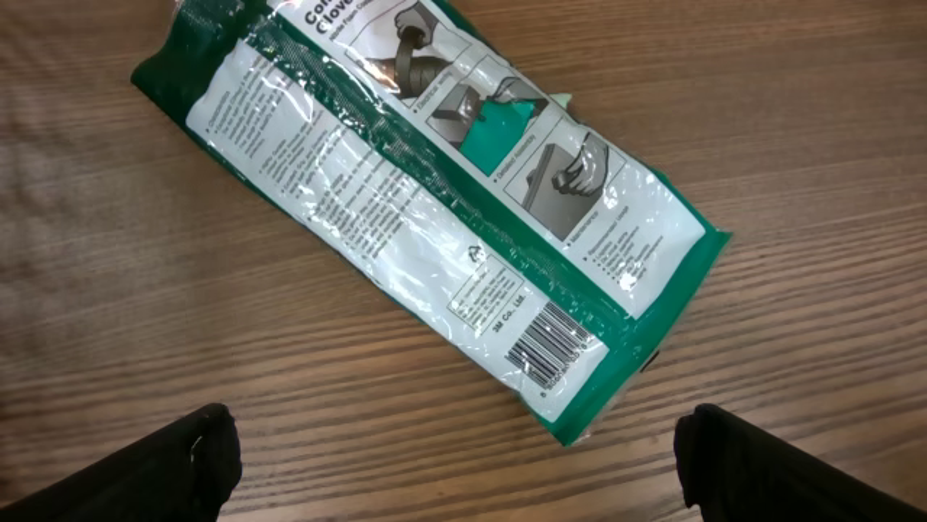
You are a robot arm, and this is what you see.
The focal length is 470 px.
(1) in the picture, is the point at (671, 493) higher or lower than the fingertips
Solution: lower
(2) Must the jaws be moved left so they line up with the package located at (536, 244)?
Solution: nope
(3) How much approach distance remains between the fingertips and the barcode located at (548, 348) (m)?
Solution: 0.119 metres
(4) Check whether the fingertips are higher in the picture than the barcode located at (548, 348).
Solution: nope
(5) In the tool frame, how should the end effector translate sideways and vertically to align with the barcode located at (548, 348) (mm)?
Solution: right by 41 millimetres, down by 68 millimetres
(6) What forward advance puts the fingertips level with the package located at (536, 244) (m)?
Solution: 0.135 metres
